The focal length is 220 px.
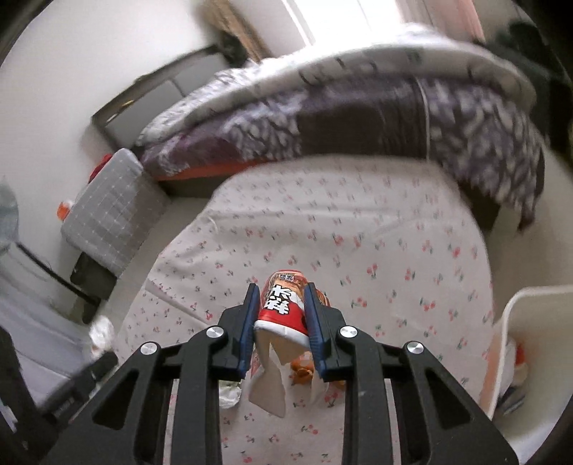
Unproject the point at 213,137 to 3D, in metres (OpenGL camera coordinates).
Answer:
(-0.220, 0.321, -0.633)

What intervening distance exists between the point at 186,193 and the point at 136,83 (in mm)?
1176

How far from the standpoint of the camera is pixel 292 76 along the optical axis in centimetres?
49.6

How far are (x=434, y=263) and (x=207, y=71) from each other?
2334 millimetres

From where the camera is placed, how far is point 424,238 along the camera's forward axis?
229 millimetres

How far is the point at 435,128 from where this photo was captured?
0.277 metres

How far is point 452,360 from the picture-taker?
0.457 feet

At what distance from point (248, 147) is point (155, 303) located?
0.458 m

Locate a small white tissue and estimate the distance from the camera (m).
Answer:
(229,393), 0.201 m

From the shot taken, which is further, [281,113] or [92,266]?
[92,266]

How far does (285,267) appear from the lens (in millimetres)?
300

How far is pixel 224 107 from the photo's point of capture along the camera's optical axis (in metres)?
0.720

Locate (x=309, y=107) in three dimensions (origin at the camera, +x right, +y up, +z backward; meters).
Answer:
(0.059, 0.279, -0.416)

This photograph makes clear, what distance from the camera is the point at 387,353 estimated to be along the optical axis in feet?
0.219

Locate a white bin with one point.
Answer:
(529, 322)

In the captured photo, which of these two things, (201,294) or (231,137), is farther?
(231,137)

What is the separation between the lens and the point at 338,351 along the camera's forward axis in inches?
2.74

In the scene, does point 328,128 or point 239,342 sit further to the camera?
point 328,128

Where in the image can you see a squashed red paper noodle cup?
[283, 308]

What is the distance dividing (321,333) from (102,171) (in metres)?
1.429
